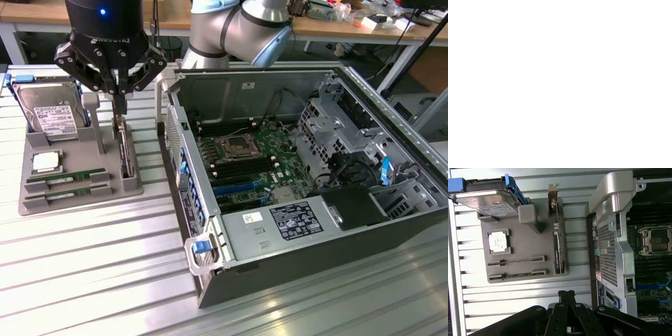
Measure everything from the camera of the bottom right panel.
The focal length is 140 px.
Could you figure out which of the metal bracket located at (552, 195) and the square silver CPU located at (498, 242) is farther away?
the square silver CPU
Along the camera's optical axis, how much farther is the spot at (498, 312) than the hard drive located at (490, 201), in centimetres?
around 13.0 cm
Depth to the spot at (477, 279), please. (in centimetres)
around 36.8 cm
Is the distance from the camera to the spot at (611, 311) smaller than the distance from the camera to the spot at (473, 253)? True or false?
true
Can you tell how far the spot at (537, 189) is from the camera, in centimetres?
around 36.5 cm
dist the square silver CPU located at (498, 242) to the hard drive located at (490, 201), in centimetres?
around 12.4 cm
